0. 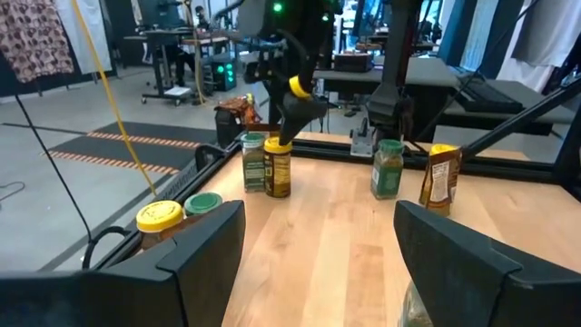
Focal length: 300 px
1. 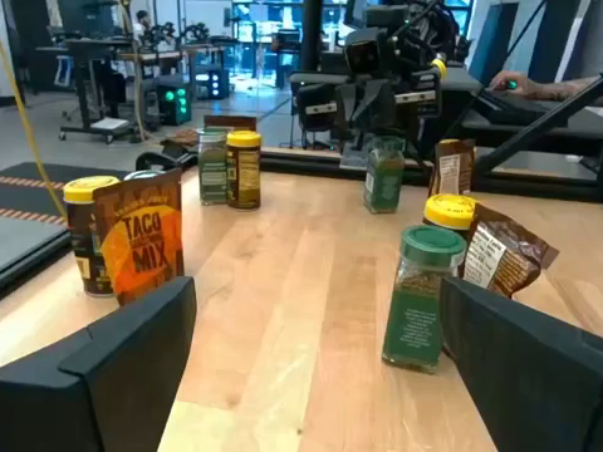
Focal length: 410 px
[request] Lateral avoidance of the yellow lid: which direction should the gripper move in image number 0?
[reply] right
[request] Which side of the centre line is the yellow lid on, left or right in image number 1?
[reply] right
